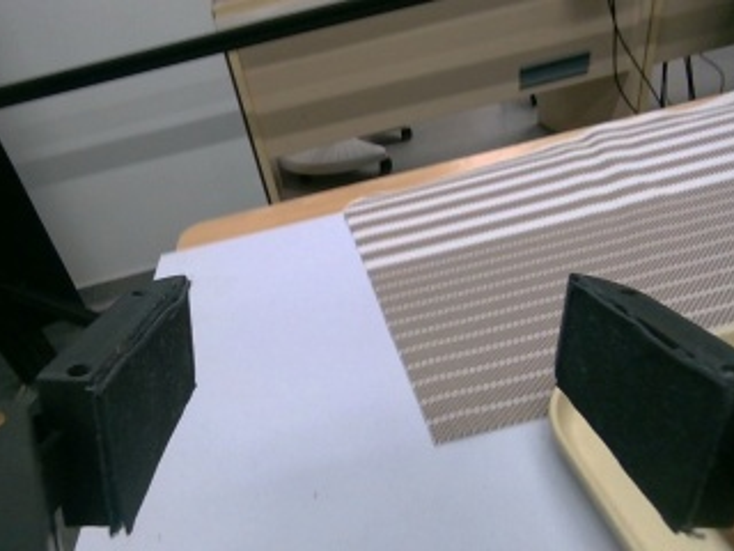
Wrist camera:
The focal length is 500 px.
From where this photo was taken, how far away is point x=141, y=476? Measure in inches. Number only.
2.9

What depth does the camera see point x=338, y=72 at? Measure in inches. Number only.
53.5

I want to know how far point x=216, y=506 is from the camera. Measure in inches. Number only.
8.6

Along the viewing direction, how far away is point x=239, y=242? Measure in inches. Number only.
16.5

